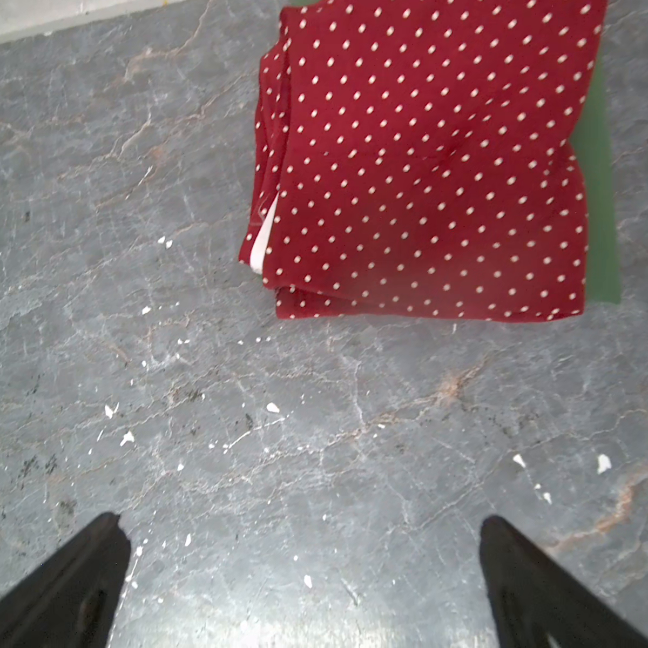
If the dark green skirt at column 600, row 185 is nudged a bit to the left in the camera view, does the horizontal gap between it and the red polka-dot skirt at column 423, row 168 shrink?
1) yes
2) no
1
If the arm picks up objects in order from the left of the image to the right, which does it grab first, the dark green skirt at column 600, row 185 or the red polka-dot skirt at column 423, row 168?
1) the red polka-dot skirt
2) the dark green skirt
1
